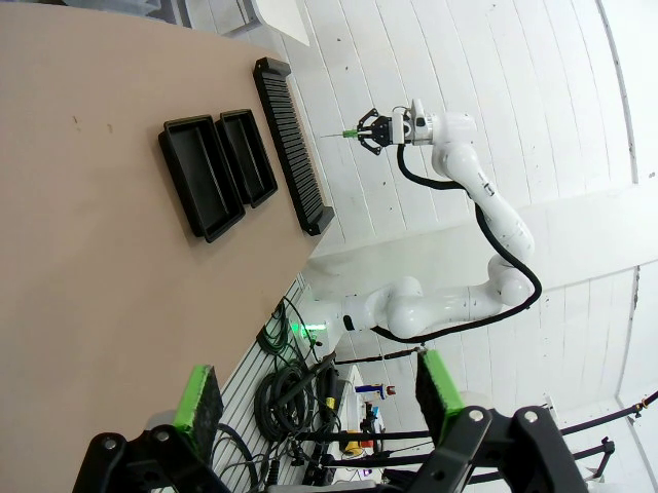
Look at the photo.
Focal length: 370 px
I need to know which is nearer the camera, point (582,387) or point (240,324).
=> point (240,324)
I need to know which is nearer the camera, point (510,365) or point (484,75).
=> point (484,75)
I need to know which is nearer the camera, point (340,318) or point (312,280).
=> point (340,318)
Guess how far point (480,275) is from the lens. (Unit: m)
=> about 2.09 metres
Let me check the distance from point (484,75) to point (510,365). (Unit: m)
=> about 1.98 metres
